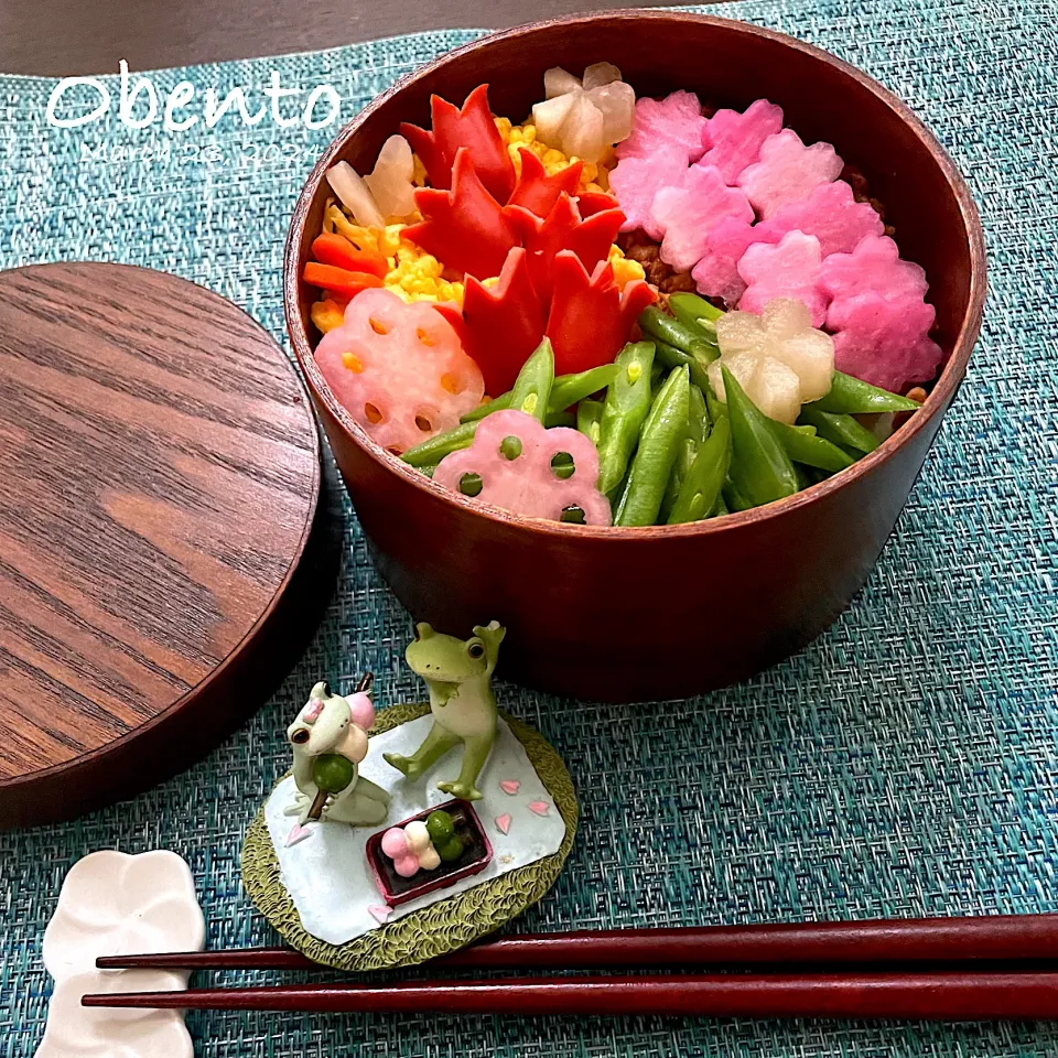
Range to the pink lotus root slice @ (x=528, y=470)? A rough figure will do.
roughly 34 cm

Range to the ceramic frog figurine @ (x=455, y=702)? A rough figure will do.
roughly 35 cm

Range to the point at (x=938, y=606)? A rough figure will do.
roughly 40 cm

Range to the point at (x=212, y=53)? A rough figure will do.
roughly 52 cm

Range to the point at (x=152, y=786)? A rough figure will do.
roughly 38 cm

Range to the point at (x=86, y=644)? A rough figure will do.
roughly 38 cm

